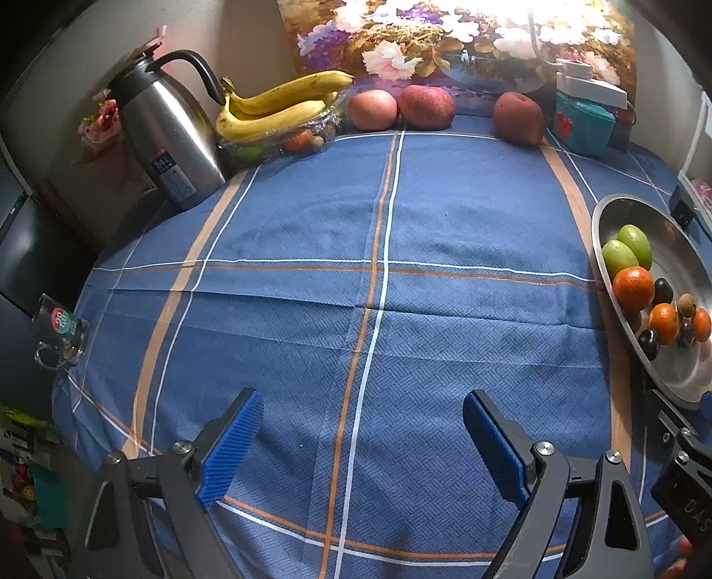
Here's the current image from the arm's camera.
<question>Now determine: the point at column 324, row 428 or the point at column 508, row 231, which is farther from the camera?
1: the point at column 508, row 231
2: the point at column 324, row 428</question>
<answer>1</answer>
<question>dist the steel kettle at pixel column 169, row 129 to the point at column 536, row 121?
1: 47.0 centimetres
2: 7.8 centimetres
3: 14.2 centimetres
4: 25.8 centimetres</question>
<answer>1</answer>
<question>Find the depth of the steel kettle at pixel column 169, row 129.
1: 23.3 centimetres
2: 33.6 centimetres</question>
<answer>1</answer>
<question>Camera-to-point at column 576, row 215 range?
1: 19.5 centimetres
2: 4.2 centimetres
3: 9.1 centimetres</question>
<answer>1</answer>
